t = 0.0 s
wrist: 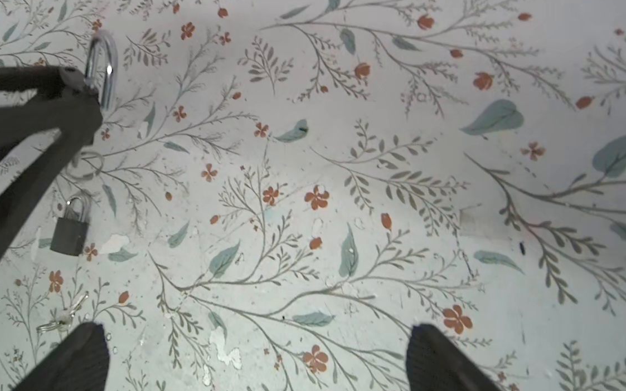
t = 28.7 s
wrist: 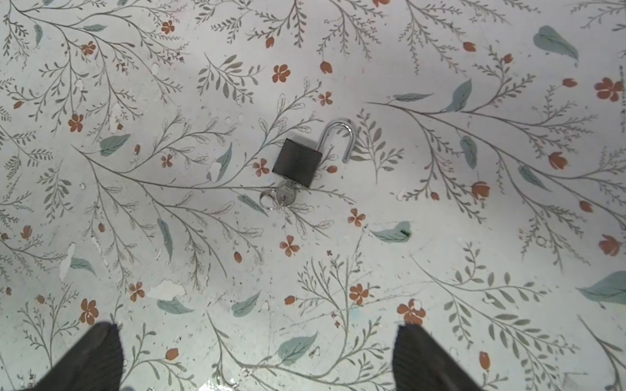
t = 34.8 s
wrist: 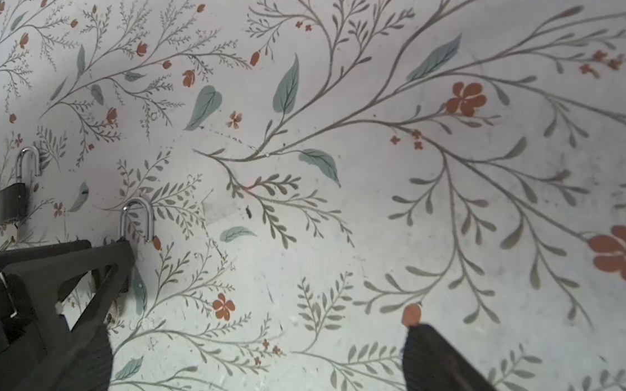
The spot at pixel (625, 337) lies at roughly 16 cm from the camera.
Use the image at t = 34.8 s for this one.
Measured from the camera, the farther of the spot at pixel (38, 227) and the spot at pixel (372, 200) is the spot at pixel (38, 227).
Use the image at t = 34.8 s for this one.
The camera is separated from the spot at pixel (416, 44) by 19 cm.
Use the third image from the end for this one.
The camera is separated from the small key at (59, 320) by 32 cm.
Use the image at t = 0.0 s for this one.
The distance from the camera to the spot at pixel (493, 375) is 24 cm.
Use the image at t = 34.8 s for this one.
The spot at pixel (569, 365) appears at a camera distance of 17 cm.
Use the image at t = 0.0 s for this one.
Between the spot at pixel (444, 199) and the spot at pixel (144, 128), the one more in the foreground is the spot at pixel (444, 199).
